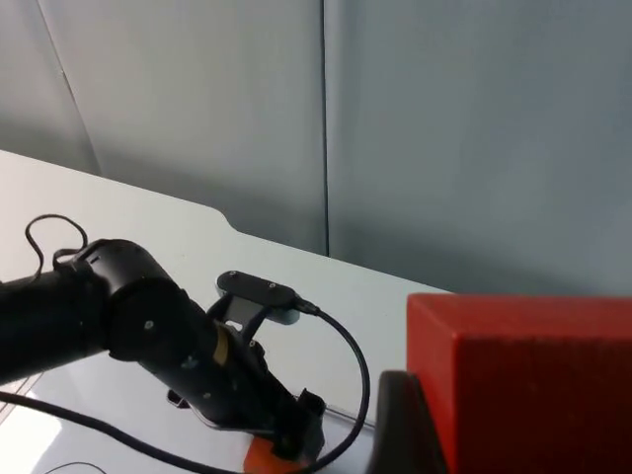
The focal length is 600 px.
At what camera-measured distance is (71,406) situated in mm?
632

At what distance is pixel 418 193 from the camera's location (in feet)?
2.367

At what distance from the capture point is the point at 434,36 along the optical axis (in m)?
0.575

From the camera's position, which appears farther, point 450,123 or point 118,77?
point 118,77

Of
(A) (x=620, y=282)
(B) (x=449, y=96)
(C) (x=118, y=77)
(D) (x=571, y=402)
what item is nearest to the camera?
(D) (x=571, y=402)

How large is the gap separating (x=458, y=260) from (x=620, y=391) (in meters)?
0.705

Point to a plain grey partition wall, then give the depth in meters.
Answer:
(474, 138), 0.636 meters

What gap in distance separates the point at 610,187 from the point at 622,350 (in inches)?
23.34

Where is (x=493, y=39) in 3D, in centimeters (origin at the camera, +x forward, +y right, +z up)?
(55.3, 16.2, 19.7)

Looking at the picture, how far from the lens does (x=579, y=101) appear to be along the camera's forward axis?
1.842ft

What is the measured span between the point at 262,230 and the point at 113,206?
0.700ft

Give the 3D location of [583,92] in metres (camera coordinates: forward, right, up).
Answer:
(0.554, 0.244, 0.148)

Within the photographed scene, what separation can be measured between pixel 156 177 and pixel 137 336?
0.593 m

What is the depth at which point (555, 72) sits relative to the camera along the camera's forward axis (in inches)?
21.70

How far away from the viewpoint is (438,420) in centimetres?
9.3

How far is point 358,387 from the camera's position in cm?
64.3

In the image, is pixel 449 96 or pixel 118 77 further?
pixel 118 77

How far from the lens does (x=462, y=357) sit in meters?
0.083
